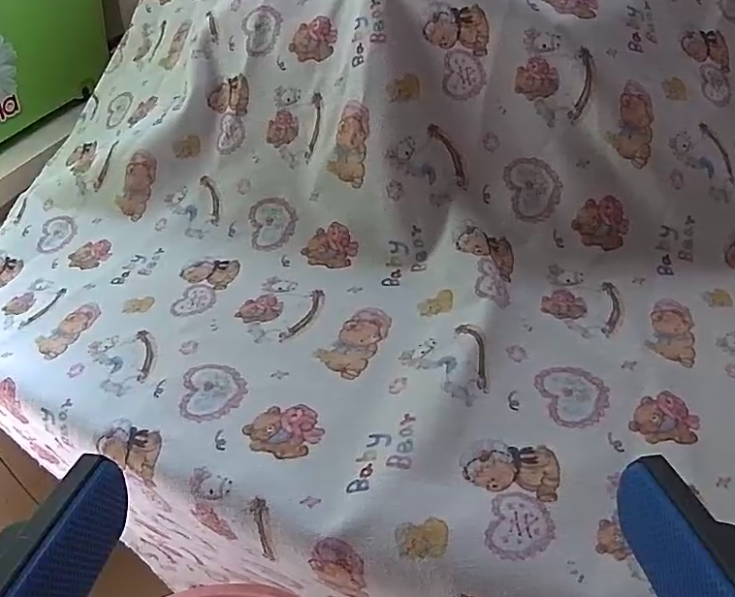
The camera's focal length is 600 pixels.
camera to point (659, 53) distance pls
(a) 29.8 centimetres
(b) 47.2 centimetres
(a) 29.8 centimetres

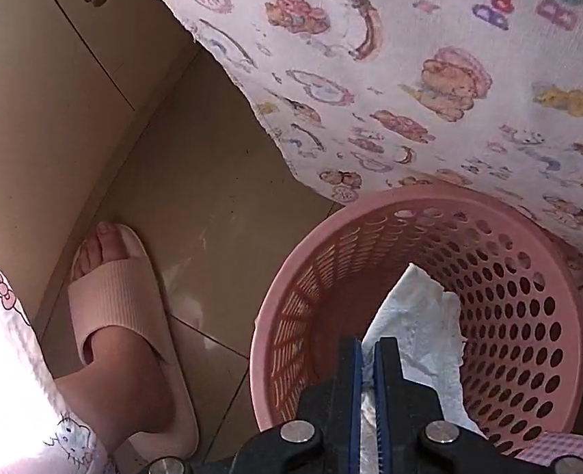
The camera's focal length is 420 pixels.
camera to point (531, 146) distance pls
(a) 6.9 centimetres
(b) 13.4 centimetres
(b) 13.4 centimetres

